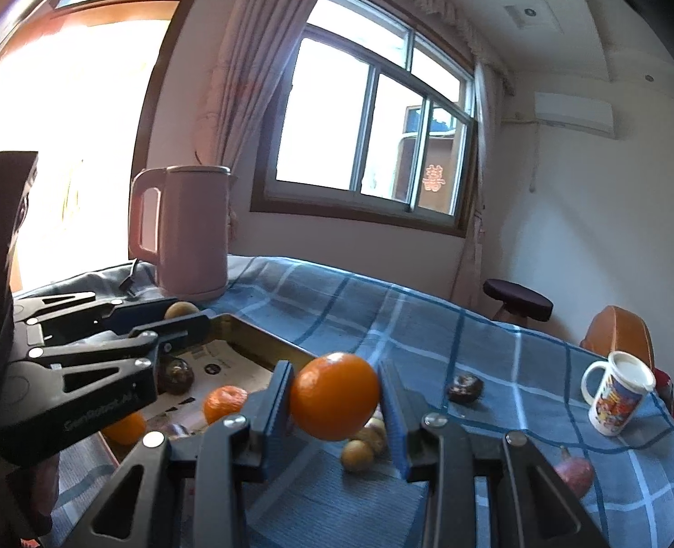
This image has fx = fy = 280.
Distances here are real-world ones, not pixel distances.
How far from the point at column 545, row 256 is the point at column 155, row 311? Reply in plain English.
They're about 264 cm apart.
Tell me: the point at column 353, row 213 or the point at column 155, row 311, which is nearer the camera? Reply in plain English.
The point at column 155, row 311 is closer to the camera.
depth of the point at column 338, row 482
Reply in plain English.
Close to 17 cm.
